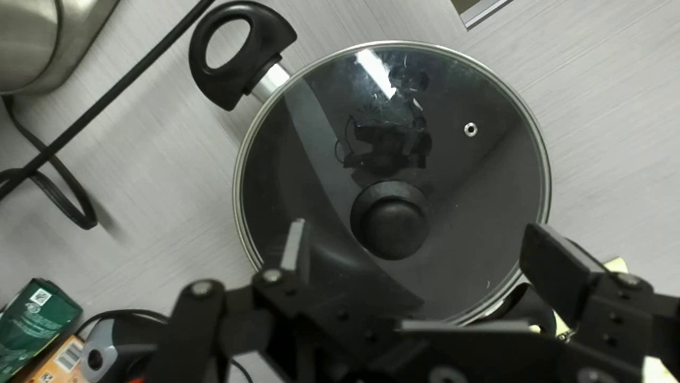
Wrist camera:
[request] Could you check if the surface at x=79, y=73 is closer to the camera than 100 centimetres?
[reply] yes
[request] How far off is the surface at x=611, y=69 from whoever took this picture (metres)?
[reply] 0.376
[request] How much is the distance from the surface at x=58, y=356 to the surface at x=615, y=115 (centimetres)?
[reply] 69.3
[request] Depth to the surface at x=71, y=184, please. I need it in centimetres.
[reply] 43.8
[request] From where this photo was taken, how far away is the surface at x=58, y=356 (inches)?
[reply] 19.1
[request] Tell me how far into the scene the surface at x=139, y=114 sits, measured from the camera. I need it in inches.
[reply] 16.4
